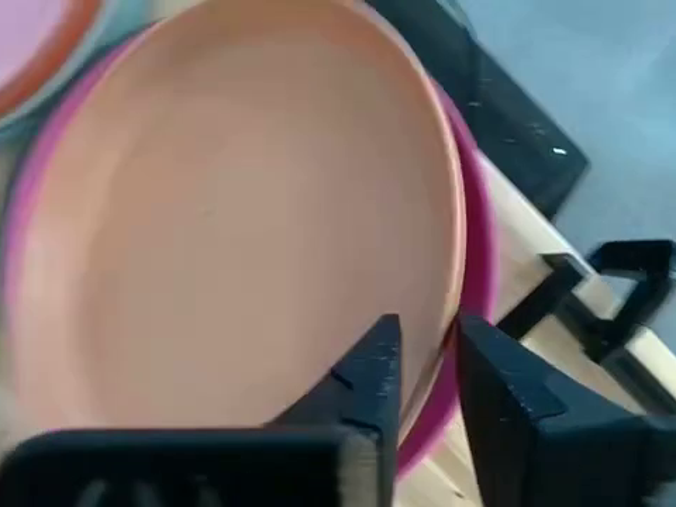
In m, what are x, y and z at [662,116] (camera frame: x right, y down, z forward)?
(0.820, -0.348, 1.069)

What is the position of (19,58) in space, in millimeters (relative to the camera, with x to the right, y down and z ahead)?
(-133, -82, 204)

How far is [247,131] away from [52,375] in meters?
0.118

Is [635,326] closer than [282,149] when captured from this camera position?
No

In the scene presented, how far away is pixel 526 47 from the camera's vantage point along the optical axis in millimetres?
1128

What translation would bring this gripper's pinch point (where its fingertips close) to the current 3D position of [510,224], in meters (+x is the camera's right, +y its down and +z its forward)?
(0.106, -0.040, 0.218)

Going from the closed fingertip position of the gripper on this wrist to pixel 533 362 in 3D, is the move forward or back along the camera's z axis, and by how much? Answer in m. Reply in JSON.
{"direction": "back", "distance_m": 0.033}

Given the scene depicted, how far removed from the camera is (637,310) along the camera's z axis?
276 mm

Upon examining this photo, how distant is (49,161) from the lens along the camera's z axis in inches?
7.42

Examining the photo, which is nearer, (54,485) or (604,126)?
(54,485)

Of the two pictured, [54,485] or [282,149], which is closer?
[54,485]

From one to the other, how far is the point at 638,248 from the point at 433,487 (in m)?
0.237

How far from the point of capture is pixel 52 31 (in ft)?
0.666

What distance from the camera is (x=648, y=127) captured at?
3.525ft

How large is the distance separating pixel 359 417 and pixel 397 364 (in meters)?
0.020

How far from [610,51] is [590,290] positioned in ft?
3.552

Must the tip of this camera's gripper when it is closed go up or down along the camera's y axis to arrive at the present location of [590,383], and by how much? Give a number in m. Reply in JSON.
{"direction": "down", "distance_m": 0.078}

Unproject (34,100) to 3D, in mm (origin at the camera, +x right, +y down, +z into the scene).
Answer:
(-129, -65, 208)

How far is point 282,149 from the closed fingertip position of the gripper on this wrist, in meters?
0.089

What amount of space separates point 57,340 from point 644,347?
348 millimetres

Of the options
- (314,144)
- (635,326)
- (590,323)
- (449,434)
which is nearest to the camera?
(314,144)

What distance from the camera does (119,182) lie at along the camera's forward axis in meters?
0.197

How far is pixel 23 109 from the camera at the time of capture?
0.685 feet

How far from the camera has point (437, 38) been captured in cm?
70.0

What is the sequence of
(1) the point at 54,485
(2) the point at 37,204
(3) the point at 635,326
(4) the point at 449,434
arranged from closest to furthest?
(1) the point at 54,485 < (2) the point at 37,204 < (3) the point at 635,326 < (4) the point at 449,434

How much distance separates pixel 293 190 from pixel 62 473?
0.129 meters

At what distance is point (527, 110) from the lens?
677 millimetres
